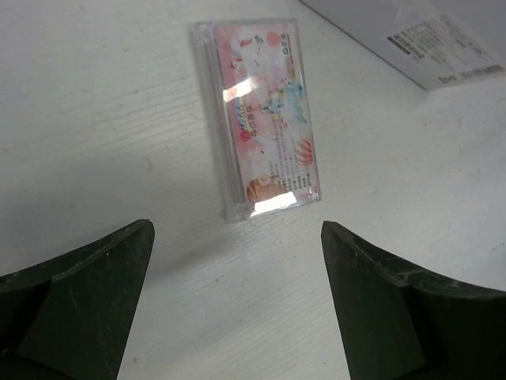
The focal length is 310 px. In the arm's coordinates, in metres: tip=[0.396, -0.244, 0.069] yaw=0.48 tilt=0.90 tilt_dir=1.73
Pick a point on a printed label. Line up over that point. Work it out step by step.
Printed label: at (427, 47)
Where the gripper would land: (210, 216)
Error right in the picture ≈ 0.132 m
Error up in the picture ≈ 0.108 m
Picture right, in the arm's axes = (cos(yaw), sin(yaw)) = (cos(0.48), sin(0.48)) = (0.887, 0.462)
Picture up, in the arm's axes = (-sin(yaw), cos(yaw)) = (-0.462, 0.887)
Move = error right × picture right + error up × picture up = 0.132 × (0.887, 0.462) + 0.108 × (-0.462, 0.887) = (0.067, 0.157) m
Goal = tip + move = (0.396, -0.244) + (0.067, 0.157) = (0.463, -0.087) m
Distance to move = √(0.067² + 0.157²) = 0.171 m
Lined up before the move (within 0.02 m)? 0.171 ≥ 0.02, so no
